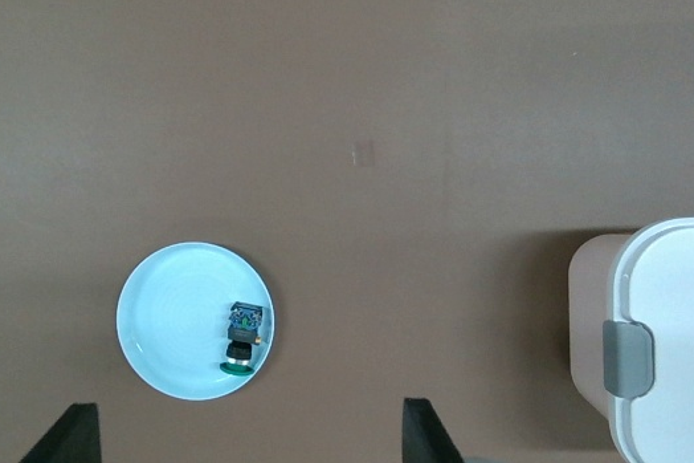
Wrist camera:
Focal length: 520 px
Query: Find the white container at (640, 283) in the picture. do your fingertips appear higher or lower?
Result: lower
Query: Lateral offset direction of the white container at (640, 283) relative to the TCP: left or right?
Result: right
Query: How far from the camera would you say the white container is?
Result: around 44.0 cm
